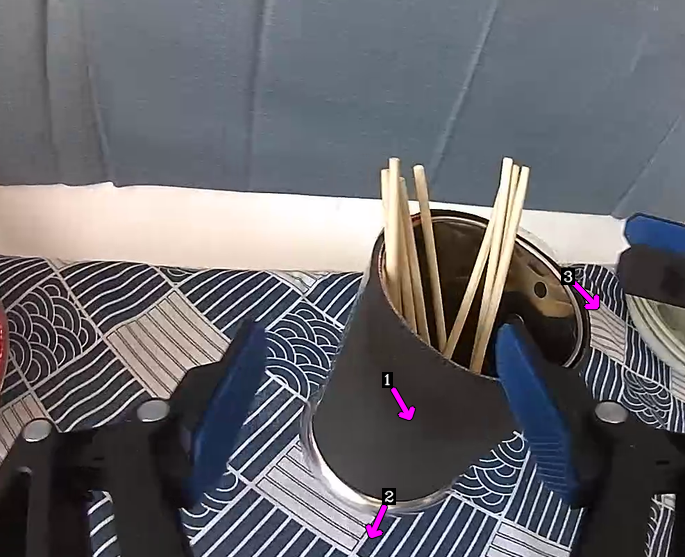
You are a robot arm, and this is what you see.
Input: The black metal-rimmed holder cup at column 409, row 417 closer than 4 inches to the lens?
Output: No
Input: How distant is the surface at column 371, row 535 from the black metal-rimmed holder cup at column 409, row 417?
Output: 4.9 inches
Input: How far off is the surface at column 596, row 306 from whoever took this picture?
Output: 16.8 inches
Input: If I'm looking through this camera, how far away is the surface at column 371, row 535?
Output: 9.4 inches
